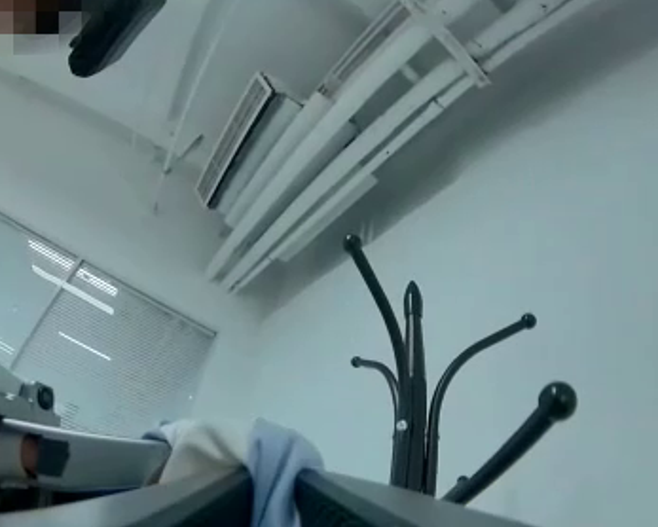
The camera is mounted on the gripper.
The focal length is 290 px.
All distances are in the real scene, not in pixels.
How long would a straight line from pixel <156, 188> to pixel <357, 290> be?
Around 1.92 meters
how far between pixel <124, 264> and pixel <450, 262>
Around 1.99 meters
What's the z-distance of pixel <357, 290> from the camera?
Around 1.40 meters
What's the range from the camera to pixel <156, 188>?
Around 2.17 meters
